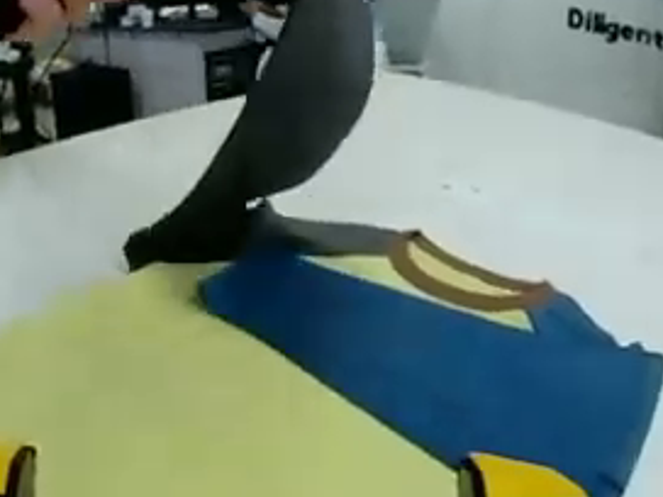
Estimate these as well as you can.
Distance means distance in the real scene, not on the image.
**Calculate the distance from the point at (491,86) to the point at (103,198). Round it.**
Best guess: 98 inches.

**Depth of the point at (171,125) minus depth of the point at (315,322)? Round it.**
Around 16 inches, I think.

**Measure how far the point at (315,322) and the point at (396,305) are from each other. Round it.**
Just about 2 inches.

